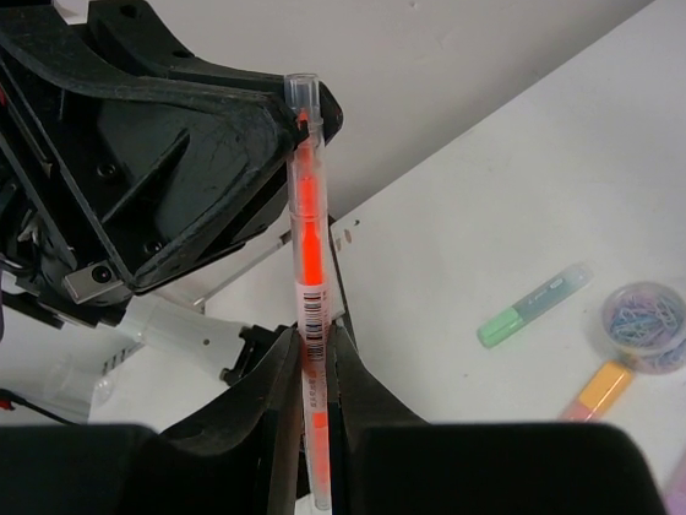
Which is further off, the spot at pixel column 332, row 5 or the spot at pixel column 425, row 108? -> The spot at pixel column 425, row 108
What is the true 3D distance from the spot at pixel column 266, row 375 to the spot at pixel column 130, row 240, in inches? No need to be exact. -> 3 in
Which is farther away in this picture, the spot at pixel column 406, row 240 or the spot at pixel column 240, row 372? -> The spot at pixel column 406, row 240
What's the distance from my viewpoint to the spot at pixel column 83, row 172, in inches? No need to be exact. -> 6 in
